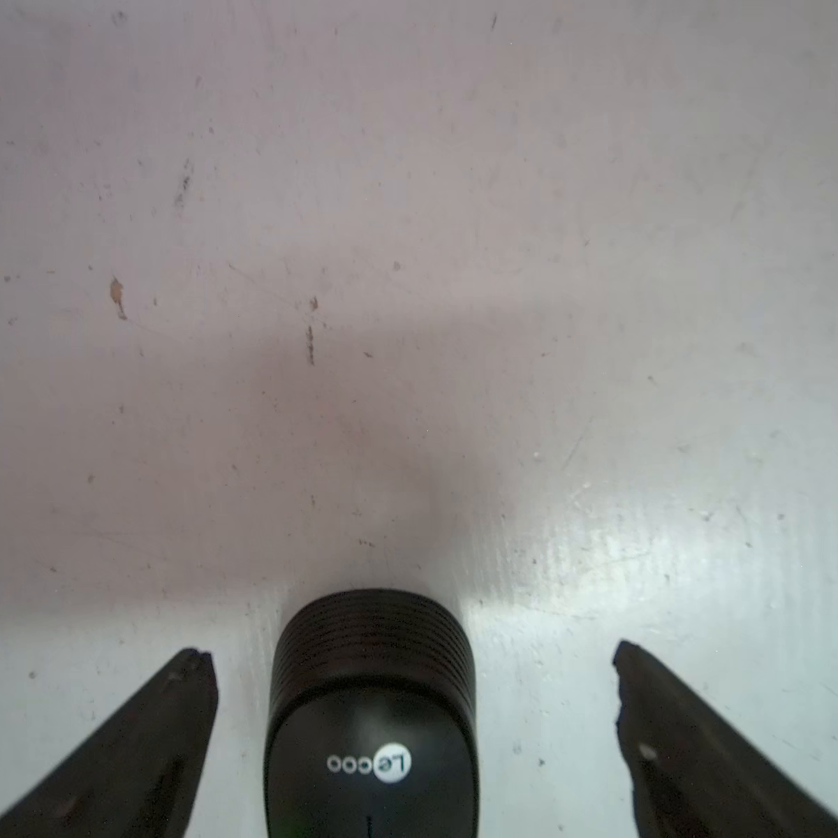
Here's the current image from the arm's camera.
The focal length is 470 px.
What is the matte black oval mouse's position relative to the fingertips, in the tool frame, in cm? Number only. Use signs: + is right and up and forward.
[-0.9, -3.0, 0.9]
